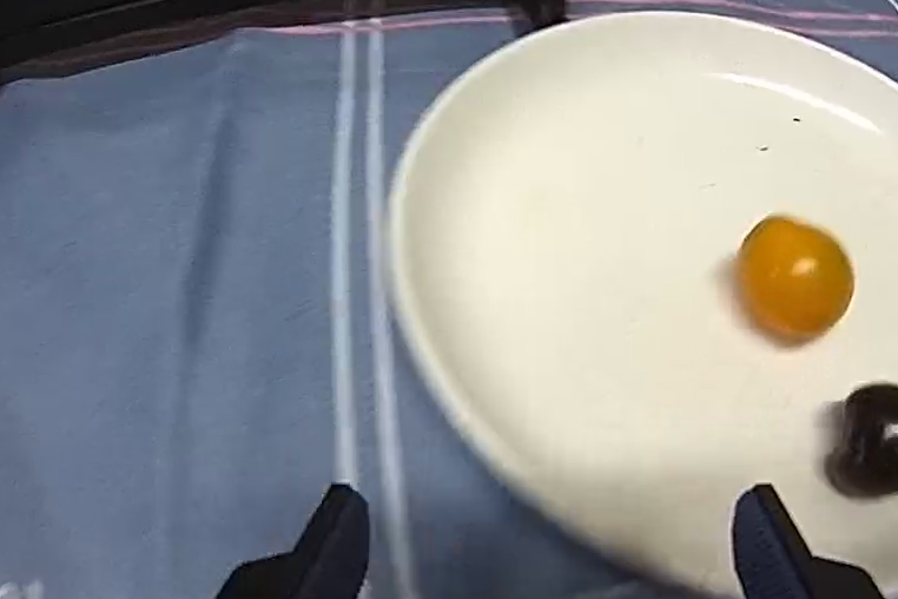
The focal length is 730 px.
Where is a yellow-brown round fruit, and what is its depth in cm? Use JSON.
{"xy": [793, 270], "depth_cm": 22.2}
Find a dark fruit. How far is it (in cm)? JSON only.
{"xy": [885, 441], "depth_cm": 20.0}
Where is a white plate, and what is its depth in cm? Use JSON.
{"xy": [583, 185], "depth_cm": 27.4}
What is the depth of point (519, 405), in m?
0.210
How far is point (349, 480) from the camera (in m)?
0.206
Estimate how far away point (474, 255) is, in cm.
24.2
